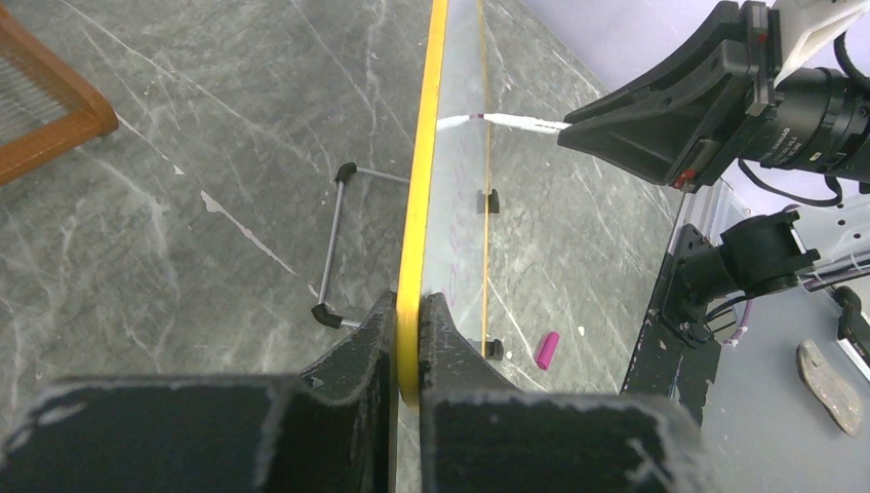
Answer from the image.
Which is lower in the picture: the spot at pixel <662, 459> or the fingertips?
The spot at pixel <662, 459>
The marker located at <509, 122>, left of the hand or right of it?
Right
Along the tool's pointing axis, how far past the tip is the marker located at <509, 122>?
About 0.209 meters
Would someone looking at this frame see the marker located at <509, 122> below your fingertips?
No
